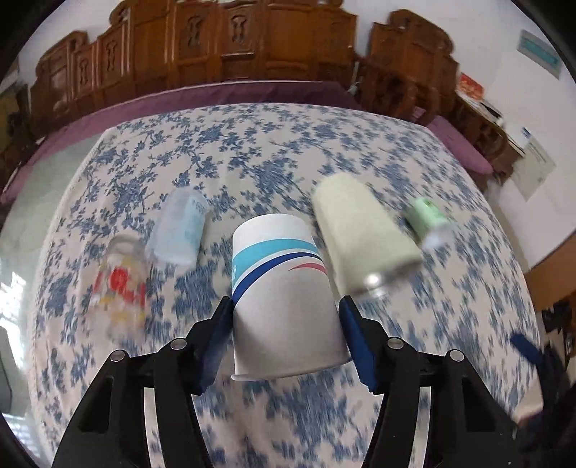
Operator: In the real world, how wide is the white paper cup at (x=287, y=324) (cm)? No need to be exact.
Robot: 5 centimetres
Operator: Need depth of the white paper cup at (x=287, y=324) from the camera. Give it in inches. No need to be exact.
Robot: Maybe 4 inches.
